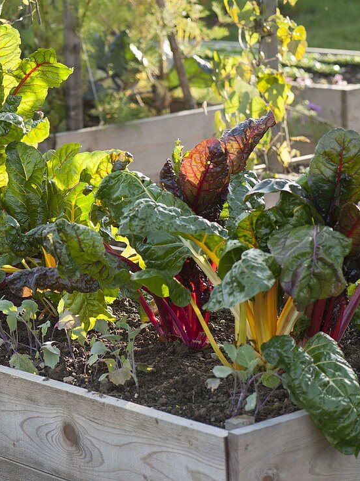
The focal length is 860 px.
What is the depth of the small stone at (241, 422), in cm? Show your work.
Edge pixels: (224, 426), (254, 418)
Real size ≈ 6.5 cm
Size in pixels = √((254 - 224)² + (426 - 418)²) = 31 px
Distance = focal length × real size / size in pixels = 860 × 6.5 / 31 = 180.3 cm
